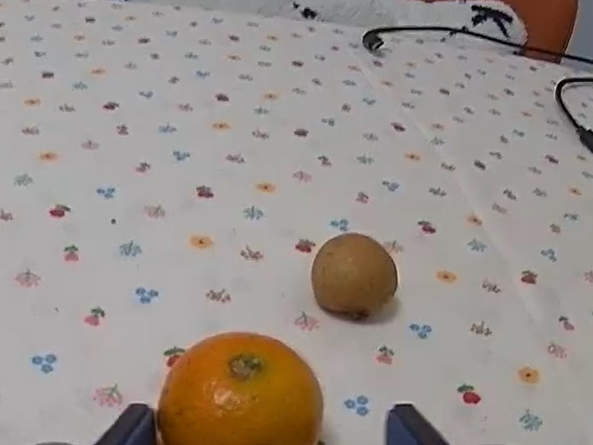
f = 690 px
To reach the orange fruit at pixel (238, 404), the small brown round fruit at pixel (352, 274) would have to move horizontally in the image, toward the left.
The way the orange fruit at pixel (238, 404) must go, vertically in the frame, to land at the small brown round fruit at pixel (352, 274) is up.
